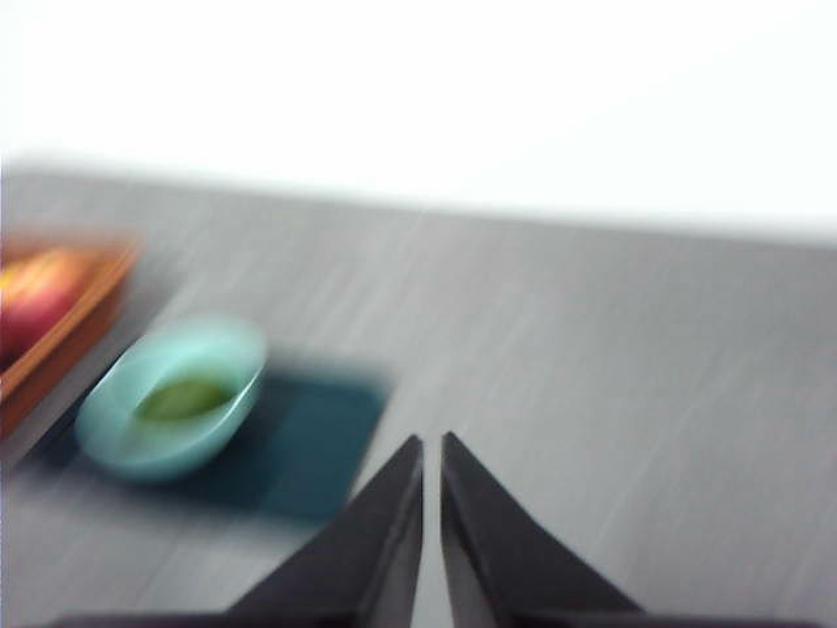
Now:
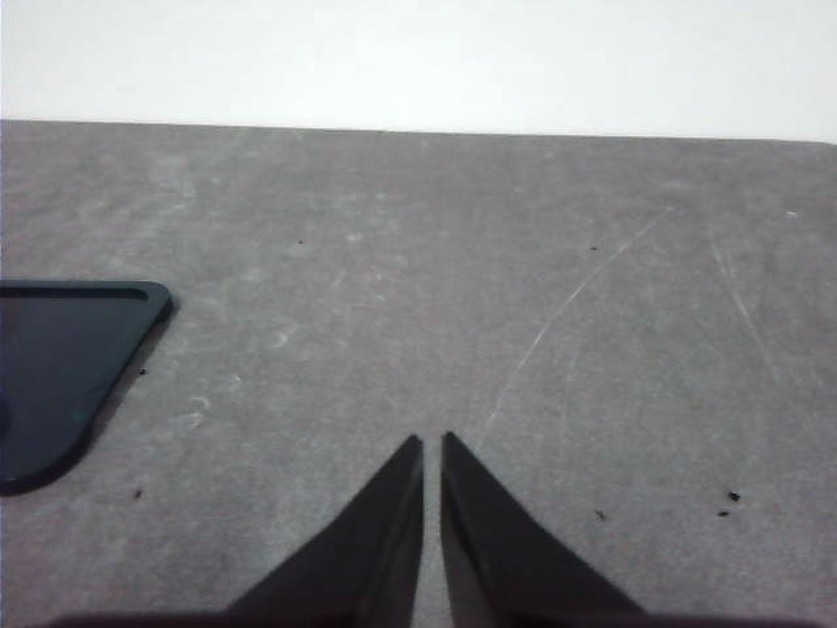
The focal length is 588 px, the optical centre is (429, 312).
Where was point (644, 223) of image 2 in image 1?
[758, 344]
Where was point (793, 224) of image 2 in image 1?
out of view
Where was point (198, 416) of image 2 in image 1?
hidden
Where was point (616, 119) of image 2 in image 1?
[754, 217]
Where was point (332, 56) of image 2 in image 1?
[503, 153]
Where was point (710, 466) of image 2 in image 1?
[758, 590]
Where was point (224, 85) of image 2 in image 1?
[413, 170]
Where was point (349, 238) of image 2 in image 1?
[508, 338]
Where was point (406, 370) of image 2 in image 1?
[546, 474]
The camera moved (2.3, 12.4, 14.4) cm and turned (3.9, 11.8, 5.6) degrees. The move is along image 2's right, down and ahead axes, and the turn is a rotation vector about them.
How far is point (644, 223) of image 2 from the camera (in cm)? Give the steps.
Same point in image 1: (758, 344)
Lens distortion: small
Without the rotation = (758, 344) rotated by (-3.9, -11.8, -5.6) degrees = (618, 356)
Shift in y = 356 - 223 = 133 px
Pixels from centre = 356 - 312 = 44 px
Depth = (focal length * move down - pixels from centre * move ahead) / shift = (588 * 12.4 - 44 * 14.4) / 133 = (7291.2 - 633.6) / 133 = 6657.6 / 133 = 50.1 cm
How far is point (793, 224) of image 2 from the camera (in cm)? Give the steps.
Same point in image 1: out of view, so can't triangulate
Depth by eye: about 51.0 cm
